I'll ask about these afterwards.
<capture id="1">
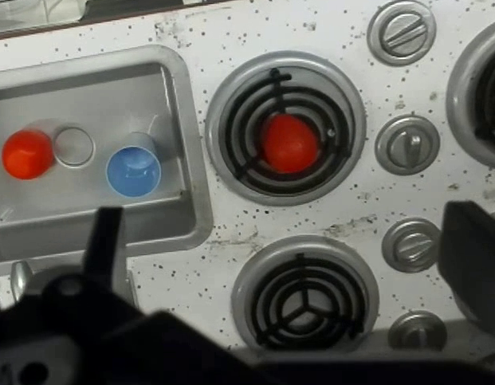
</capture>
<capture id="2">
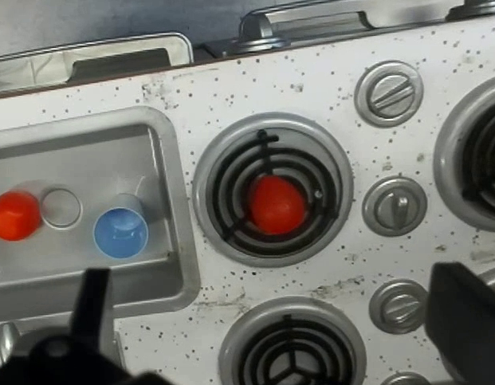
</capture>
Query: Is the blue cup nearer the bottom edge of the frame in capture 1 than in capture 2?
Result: No.
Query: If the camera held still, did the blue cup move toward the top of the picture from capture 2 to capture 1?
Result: Yes.
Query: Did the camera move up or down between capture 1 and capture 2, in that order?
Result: Up.
